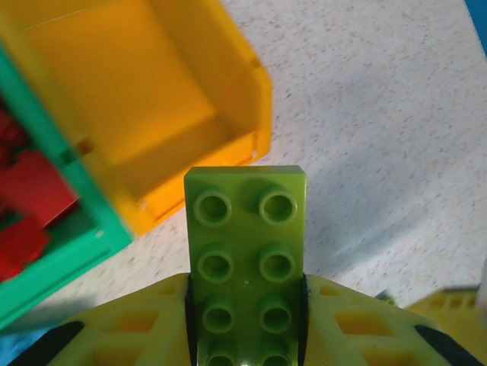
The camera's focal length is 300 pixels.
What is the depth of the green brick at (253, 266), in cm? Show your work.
Physical size ≈ 3.1 cm
Endpoints: (191, 266), (302, 266)
Apparent size = 302 - 191 = 111 px
Depth = focal length × physical size / apparent size = 300 × 3.1 / 111 = 8.4 cm
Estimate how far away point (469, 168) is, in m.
0.36
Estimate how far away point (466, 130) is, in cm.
36.6
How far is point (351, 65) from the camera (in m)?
0.32
